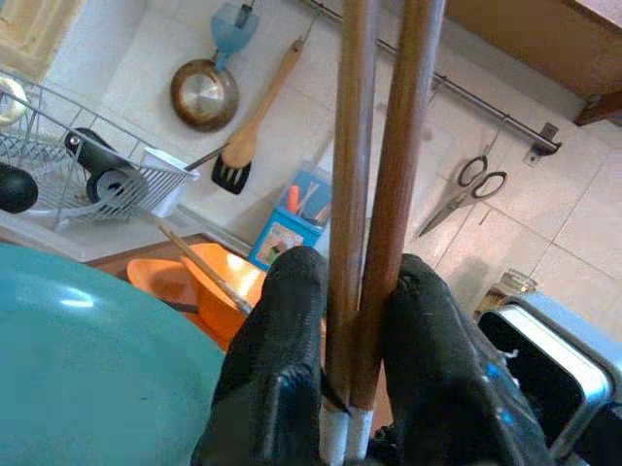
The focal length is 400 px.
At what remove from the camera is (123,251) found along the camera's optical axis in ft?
1.516

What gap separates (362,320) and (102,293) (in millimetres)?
284

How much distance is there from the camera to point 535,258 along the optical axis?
2.732 feet

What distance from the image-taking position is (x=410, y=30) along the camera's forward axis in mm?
73

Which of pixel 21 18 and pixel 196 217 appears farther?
pixel 196 217

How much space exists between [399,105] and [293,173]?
74.9cm

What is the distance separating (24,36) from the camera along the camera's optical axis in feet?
1.957

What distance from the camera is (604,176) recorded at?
809 millimetres

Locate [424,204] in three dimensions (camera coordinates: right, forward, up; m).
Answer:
(0.227, 0.820, 0.065)

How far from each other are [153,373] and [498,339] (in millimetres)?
231

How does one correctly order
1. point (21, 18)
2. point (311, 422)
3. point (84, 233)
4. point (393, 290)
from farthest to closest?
point (21, 18) → point (84, 233) → point (393, 290) → point (311, 422)

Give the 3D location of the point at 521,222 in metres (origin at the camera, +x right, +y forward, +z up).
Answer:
(0.433, 0.822, 0.027)

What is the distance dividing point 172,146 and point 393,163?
32.06 inches

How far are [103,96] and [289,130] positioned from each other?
1.268ft

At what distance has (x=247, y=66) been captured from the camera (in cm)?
78.6

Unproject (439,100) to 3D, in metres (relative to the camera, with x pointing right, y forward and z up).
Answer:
(0.251, 0.788, 0.273)

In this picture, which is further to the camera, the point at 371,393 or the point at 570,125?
the point at 570,125

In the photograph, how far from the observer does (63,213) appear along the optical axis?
422 mm

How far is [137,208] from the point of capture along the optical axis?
0.630m

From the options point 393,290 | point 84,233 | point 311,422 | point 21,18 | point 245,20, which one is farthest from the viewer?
point 245,20

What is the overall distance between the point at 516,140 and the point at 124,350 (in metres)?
0.803

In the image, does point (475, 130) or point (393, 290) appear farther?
point (475, 130)

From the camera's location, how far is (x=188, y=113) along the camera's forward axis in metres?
0.787
